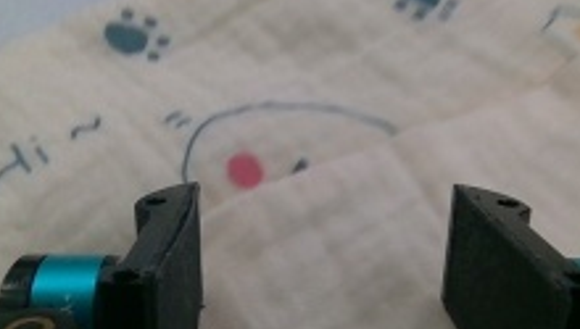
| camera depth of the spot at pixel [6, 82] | 14.2 centimetres |
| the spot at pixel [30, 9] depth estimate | 15.7 centimetres |
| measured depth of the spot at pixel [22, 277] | 7.7 centimetres |
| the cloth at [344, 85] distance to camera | 15.3 centimetres |
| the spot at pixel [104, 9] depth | 15.9 centimetres |
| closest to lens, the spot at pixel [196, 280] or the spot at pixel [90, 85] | the spot at pixel [196, 280] |
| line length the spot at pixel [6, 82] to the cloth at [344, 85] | 8.6 centimetres |
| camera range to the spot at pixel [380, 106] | 15.0 centimetres |
